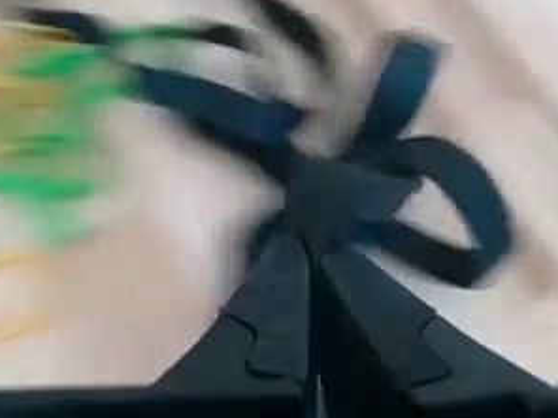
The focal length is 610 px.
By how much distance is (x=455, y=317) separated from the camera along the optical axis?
0.224m

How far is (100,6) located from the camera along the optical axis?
0.235m

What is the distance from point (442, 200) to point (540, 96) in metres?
0.070

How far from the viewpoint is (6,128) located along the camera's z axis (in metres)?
0.211

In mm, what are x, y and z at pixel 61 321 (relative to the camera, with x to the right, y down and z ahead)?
(-71, 36, 200)

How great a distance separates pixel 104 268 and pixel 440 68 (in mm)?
156

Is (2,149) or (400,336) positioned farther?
(2,149)

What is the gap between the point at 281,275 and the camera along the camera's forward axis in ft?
0.288

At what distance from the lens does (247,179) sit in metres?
0.225

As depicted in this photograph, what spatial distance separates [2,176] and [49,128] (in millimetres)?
23

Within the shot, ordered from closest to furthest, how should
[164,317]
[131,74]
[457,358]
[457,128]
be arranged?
[457,358], [164,317], [131,74], [457,128]

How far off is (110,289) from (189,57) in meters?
0.093

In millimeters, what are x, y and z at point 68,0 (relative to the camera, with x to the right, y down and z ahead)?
(-83, -82, 233)

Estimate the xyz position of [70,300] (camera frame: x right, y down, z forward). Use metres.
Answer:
(-0.069, 0.030, 0.202)

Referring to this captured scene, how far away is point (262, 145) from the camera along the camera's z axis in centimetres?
22.7

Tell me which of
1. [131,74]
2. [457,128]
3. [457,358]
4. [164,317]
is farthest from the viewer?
[457,128]

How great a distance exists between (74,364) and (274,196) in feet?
0.289

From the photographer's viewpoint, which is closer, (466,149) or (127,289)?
(127,289)

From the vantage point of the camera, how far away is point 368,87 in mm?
244

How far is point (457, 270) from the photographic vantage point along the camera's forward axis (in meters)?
0.228

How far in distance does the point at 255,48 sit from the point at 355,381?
0.184m

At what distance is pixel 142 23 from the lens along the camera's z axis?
23.6 cm

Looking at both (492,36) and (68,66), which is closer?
(68,66)
